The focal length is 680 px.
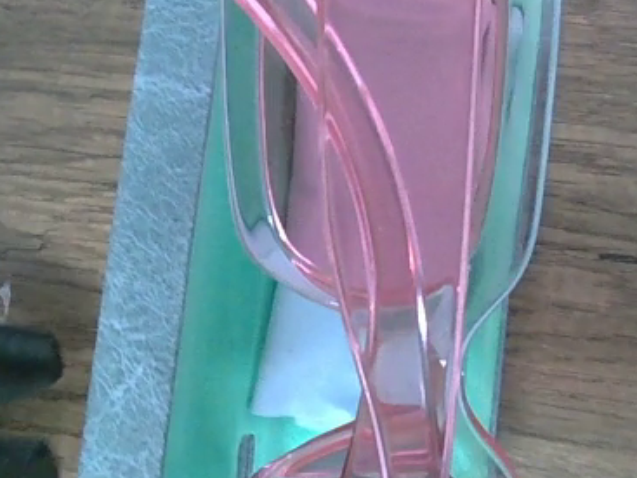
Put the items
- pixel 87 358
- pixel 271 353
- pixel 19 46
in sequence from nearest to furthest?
pixel 271 353
pixel 87 358
pixel 19 46

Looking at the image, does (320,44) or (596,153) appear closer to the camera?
(320,44)

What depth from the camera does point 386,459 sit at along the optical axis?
0.313ft

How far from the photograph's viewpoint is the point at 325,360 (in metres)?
0.173

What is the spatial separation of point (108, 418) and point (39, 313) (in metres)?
0.116

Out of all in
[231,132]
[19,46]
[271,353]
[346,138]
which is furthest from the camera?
[19,46]

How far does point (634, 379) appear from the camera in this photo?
0.594ft

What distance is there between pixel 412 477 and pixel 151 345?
5.5 centimetres

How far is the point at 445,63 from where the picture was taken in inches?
4.24

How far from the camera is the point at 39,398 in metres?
0.222

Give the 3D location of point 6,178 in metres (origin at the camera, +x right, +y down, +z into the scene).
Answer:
(-0.105, -0.020, 0.237)

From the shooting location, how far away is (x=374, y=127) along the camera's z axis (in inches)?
4.06

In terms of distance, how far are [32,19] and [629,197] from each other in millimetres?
206

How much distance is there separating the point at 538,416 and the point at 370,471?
0.349 ft

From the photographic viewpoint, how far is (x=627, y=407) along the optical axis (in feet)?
0.592

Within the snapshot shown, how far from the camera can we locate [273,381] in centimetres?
17.5

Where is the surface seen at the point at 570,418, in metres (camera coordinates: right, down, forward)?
(0.071, 0.050, 0.184)

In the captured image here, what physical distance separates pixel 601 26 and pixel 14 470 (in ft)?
0.653

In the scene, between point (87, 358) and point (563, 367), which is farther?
point (87, 358)

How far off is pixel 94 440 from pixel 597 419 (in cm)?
13.3

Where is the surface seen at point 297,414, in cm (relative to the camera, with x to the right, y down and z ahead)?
(-0.5, 4.5, 17.4)

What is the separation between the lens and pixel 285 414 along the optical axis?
174 mm

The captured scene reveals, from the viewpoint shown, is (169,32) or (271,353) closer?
(169,32)
